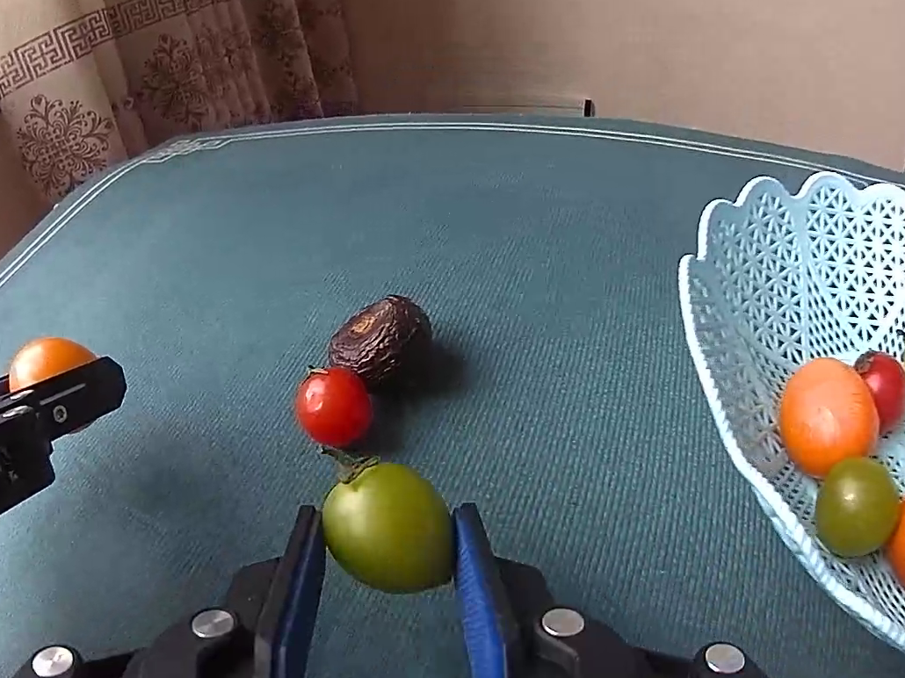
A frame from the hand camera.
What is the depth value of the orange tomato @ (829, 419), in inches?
4.9 in
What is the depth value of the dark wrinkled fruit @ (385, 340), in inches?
7.5 in
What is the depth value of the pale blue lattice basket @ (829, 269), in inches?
6.8 in
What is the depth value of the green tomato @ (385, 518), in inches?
4.2 in
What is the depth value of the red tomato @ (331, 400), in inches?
7.0 in
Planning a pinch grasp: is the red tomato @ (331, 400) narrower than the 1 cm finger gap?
no
